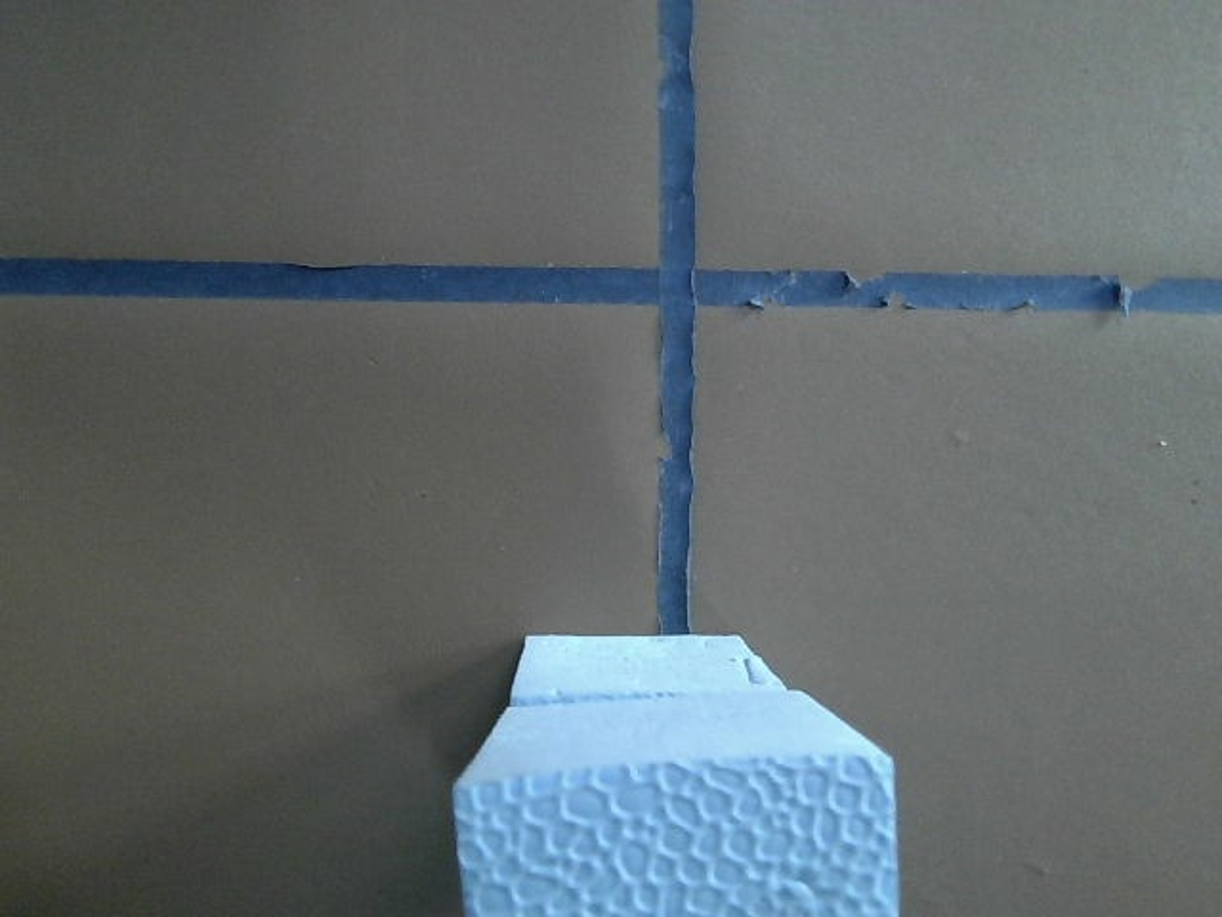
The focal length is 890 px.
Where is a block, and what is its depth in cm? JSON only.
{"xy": [736, 803], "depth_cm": 13.3}
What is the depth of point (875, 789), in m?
0.13
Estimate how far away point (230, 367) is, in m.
0.24
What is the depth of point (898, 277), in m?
0.25
